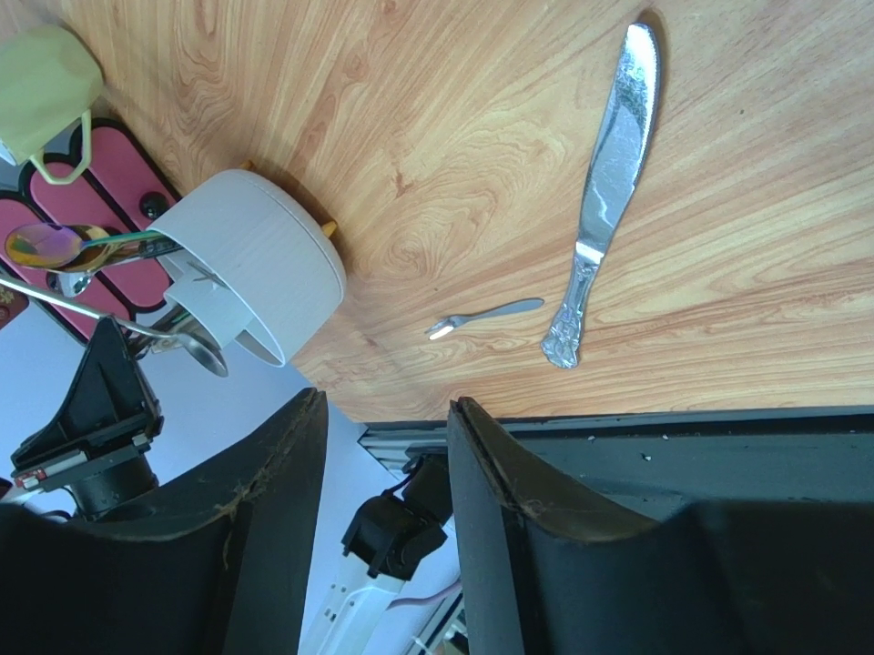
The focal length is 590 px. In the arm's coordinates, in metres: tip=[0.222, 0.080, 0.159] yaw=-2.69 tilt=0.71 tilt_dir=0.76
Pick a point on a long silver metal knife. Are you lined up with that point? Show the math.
Long silver metal knife: at (627, 124)
Spot straight below the gripper: (651, 87)
Error right in the picture ≈ -0.003 m
Error up in the picture ≈ -0.017 m
Picture right, in the arm's axes = (cos(yaw), sin(yaw)) = (cos(-2.69), sin(-2.69)) = (-0.900, -0.436)
Picture up, in the arm's axes = (-sin(yaw), cos(yaw)) = (0.436, -0.900)
Move = error right × picture right + error up × picture up = -0.003 × (-0.900, -0.436) + (-0.017) × (0.436, -0.900) = (-0.005, 0.017) m
Goal = tip + move = (0.222, 0.080) + (-0.005, 0.017) = (0.217, 0.097) m
Length of the move = √((-0.005)² + 0.017²) = 0.018 m
Lined up (within 0.02 m)? 0.018 < 0.02, so yes
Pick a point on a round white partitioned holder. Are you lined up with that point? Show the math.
Round white partitioned holder: at (255, 271)
Spot straight below the gripper: (651, 87)
Error right in the picture ≈ -0.179 m
Error up in the picture ≈ -0.198 m
Picture right, in the arm's axes = (cos(yaw), sin(yaw)) = (cos(-2.69), sin(-2.69)) = (-0.900, -0.436)
Picture up, in the arm's axes = (-sin(yaw), cos(yaw)) = (0.436, -0.900)
Move = error right × picture right + error up × picture up = -0.179 × (-0.900, -0.436) + (-0.198) × (0.436, -0.900) = (0.075, 0.256) m
Goal = tip + move = (0.222, 0.080) + (0.075, 0.256) = (0.297, 0.336) m
Length of the move = √(0.075² + 0.256²) = 0.267 m
Lined up (within 0.02 m)? 0.267 ≥ 0.02, so no
